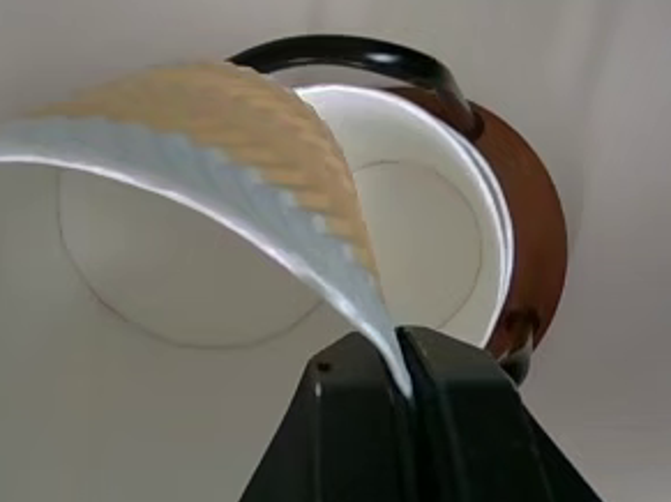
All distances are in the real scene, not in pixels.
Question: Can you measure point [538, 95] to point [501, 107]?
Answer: 0.5in

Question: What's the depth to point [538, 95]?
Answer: 11.8in

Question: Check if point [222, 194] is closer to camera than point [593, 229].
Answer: yep

